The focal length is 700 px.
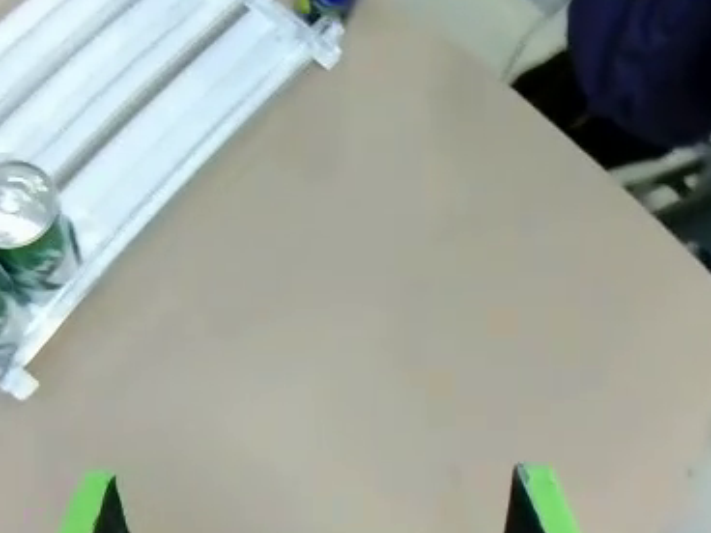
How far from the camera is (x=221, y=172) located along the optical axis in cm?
53.1

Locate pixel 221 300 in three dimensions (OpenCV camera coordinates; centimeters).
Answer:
(-9.8, 2.5, 50.7)

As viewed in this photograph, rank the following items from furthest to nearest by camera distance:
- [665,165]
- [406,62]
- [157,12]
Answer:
1. [665,165]
2. [406,62]
3. [157,12]

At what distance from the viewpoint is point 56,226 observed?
0.364 meters

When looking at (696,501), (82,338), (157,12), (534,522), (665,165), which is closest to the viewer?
(534,522)

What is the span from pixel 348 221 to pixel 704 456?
1535mm

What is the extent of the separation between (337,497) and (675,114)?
0.675 meters

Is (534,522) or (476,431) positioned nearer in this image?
(534,522)

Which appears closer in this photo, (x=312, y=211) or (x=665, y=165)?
(x=312, y=211)

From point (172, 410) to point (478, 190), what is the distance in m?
0.307

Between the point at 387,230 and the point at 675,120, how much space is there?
0.532 m

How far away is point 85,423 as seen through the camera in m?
0.459

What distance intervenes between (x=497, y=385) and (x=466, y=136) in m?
0.215

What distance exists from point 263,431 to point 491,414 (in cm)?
18.0

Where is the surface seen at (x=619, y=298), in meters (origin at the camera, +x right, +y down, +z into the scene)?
(0.237, 0.029, 0.601)

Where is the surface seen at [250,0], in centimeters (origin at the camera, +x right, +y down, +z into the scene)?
(-9.0, -22.8, 56.9)

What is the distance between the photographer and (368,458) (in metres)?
0.505

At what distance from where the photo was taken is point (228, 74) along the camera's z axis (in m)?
0.549

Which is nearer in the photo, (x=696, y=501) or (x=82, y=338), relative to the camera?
(x=82, y=338)

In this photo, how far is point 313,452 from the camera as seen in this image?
496 millimetres

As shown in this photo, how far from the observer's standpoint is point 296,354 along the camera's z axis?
1.680ft

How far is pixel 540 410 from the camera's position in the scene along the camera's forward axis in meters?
0.552

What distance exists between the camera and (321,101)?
22.46 inches
